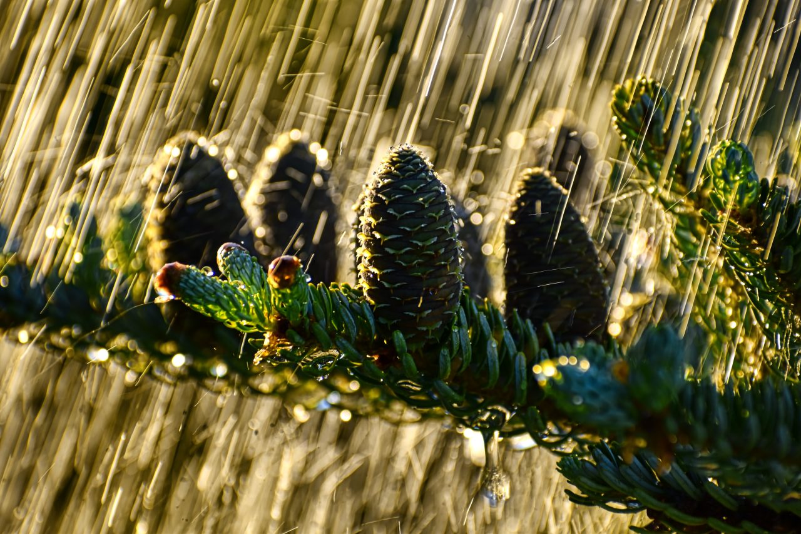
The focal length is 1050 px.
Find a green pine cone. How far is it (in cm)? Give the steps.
Position in the image: (409, 248)
Endpoints: (398, 146), (420, 350)
Apparent size = √((420 - 398)² + (350 - 146)²) = 205 px
Real size ≈ 5.8 cm
Distance = focal length · real size / apparent size = 1050 · 5.8 / 205 = 29.7 cm
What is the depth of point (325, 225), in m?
0.386
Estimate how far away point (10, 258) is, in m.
0.357
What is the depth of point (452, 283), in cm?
29.7
